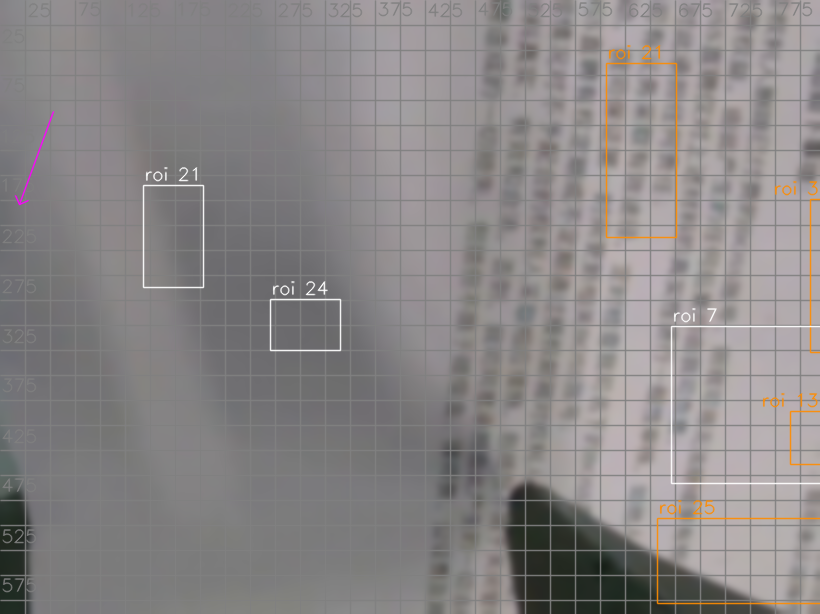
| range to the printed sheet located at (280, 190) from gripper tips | 5.2 centimeters |
